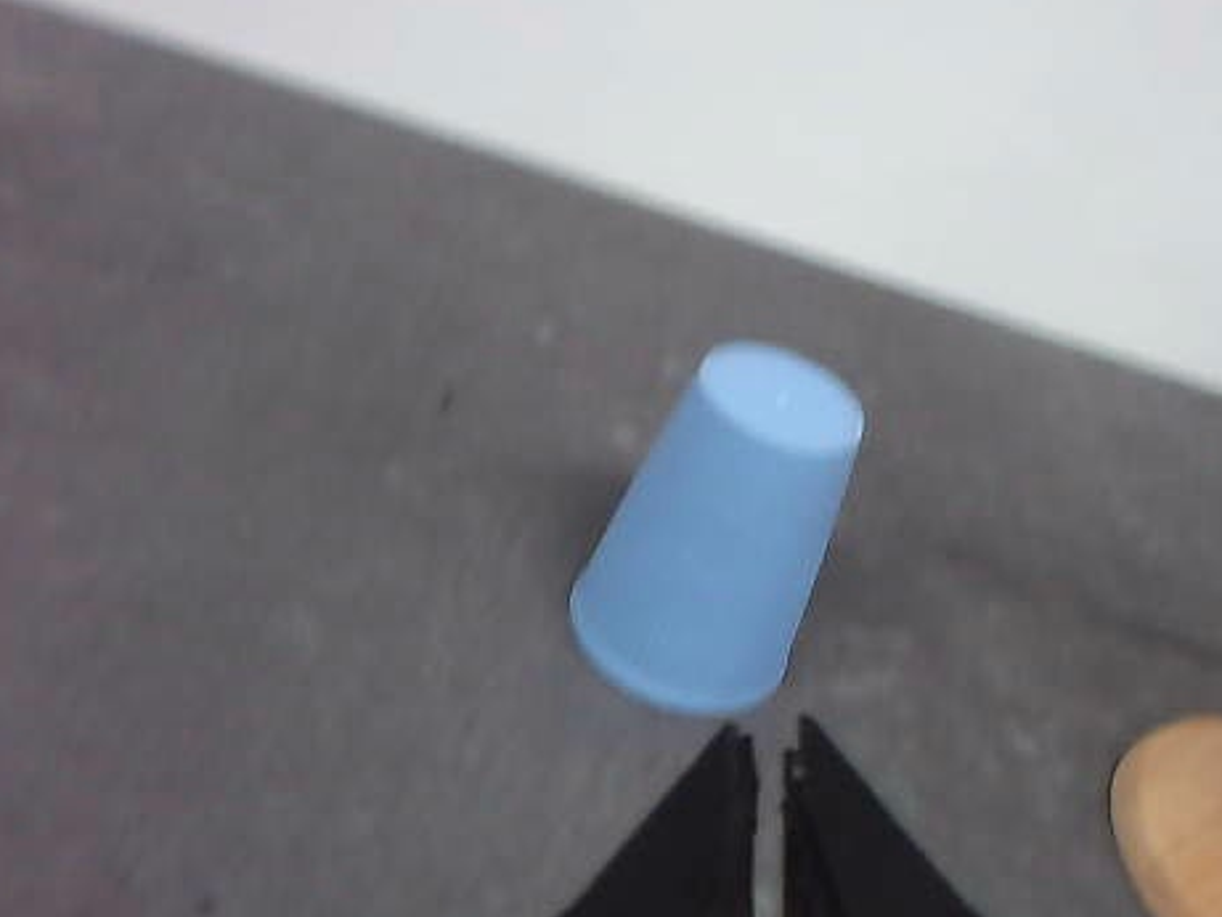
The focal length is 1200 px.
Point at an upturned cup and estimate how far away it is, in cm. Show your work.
Position in the image: (717, 531)
Edge pixels: (652, 704), (777, 349)
Apparent span = √((777 − 652)² + (704 − 349)²) = 376 px
True span ≈ 12.9 cm
Distance from the camera = focal length × true span ÷ apparent span = 1200 × 12.9 ÷ 376 = 41.2 cm
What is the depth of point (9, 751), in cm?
32.0
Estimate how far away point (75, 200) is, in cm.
53.0
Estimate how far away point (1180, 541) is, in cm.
63.6
